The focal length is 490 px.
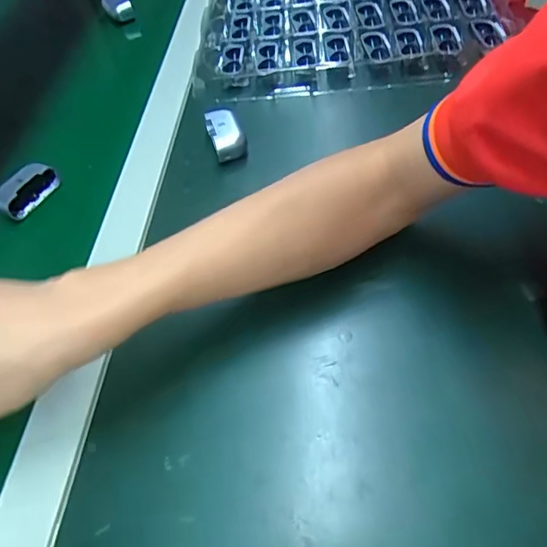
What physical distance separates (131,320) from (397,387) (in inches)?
7.24

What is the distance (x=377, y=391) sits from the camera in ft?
1.104

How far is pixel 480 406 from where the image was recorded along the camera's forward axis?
1.056ft

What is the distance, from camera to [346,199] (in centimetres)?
31.5

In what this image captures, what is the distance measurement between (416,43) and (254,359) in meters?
0.391

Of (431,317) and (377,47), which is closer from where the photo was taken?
(431,317)

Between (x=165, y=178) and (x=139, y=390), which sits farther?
(x=165, y=178)

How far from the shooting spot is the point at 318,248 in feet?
1.060

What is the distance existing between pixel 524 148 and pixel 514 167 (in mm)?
13

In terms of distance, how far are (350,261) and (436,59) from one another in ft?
0.933

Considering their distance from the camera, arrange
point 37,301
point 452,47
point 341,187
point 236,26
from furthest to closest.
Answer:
1. point 236,26
2. point 452,47
3. point 341,187
4. point 37,301

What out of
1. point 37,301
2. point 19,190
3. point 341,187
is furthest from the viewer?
point 19,190

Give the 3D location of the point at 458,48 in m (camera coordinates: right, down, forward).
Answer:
(0.191, -0.232, 0.504)

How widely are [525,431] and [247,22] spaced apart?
0.518 meters

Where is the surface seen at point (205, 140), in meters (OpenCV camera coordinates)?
(-0.067, -0.132, 0.482)

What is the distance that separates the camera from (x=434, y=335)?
0.344 meters

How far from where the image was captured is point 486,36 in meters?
0.511

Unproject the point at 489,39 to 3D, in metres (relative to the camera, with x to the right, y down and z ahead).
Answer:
(0.226, -0.244, 0.509)

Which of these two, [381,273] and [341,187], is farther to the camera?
[381,273]

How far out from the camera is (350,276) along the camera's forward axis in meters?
0.350

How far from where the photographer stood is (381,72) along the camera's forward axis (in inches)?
19.83

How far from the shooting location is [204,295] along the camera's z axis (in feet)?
0.983

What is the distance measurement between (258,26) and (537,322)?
456mm
